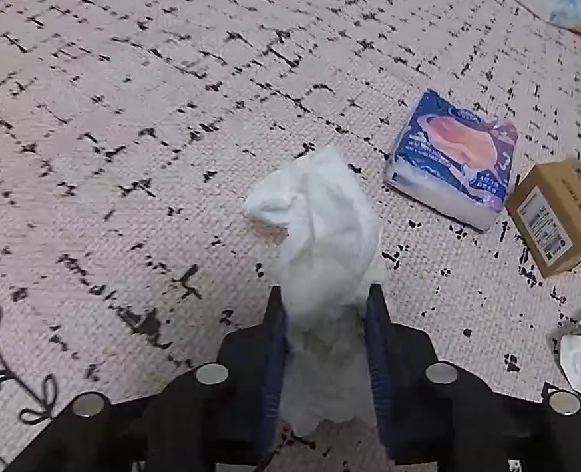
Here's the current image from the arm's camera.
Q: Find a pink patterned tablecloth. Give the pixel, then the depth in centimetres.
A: (x=90, y=115), 17.4 cm
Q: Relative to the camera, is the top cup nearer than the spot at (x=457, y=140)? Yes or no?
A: The camera can't see the top cup from here.
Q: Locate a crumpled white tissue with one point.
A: (x=319, y=227)
